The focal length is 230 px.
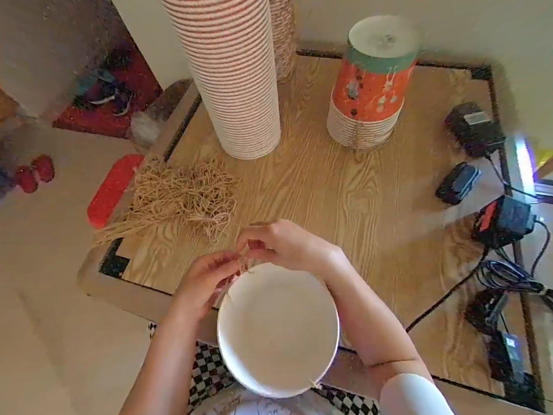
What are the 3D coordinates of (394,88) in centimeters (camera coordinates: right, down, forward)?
(22.7, -22.9, 45.3)

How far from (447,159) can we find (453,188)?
84mm

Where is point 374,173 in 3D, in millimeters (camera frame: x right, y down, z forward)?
(233, -79, 557)

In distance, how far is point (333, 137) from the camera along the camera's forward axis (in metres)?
0.61

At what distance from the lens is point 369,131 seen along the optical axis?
21.34 inches

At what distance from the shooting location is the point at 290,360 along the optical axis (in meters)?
0.42

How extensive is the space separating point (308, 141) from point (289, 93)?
0.20m

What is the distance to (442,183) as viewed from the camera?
52.3cm

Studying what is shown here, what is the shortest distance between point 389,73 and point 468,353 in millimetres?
502

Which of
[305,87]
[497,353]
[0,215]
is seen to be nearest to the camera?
[497,353]

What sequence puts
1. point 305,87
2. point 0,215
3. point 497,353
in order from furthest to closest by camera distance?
point 305,87 > point 0,215 > point 497,353

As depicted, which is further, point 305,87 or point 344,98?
point 305,87

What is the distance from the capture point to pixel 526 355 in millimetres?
376

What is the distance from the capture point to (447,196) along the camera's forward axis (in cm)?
50.5

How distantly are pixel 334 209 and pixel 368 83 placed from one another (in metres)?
0.26

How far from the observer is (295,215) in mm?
525

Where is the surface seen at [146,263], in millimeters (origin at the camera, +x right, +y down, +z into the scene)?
(-276, 118, 500)

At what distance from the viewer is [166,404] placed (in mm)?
305

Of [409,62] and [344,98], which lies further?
[344,98]

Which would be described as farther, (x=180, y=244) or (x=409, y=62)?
(x=180, y=244)

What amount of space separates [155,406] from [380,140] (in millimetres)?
647

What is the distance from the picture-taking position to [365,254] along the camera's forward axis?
477mm
